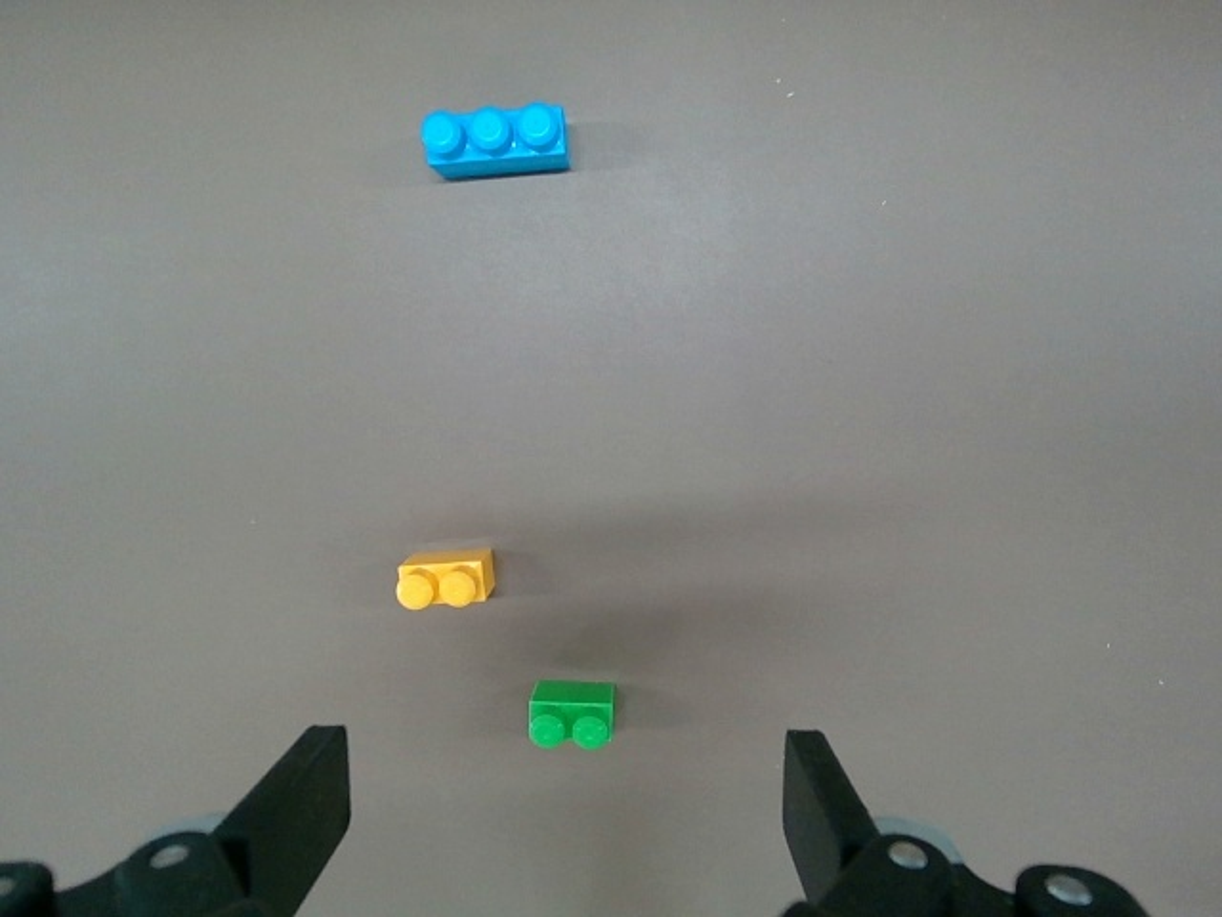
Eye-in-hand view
- How wide should I open the fingers to get around the green brick seen at (573, 715) (cm)?
= 6.4
- Estimate the distance from the camera to the blue brick seen at (495, 138). I need it in cm.
= 48.5
- Guess how far the green brick seen at (573, 715) is from the lens. I need it in cm.
= 55.0
- Range to the yellow block seen at (445, 579) (cm)?
= 52.7
